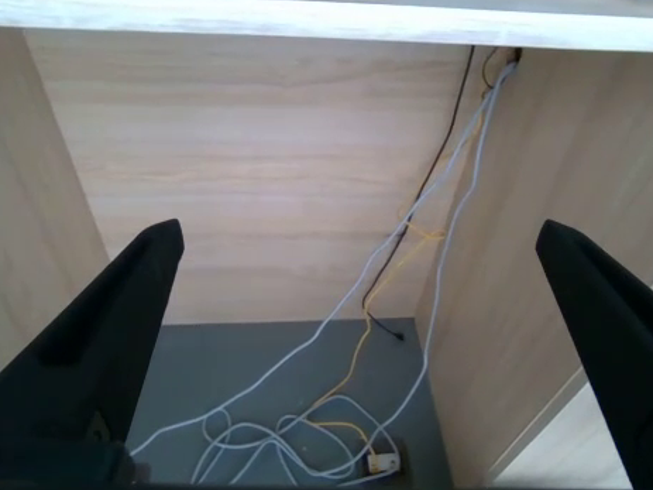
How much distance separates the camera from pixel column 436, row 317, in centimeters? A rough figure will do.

~103cm.

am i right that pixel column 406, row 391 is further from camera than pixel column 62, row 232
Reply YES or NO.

YES.

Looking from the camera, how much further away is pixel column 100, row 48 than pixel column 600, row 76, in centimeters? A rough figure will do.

~15cm.

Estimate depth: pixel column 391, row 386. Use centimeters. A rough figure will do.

~107cm.

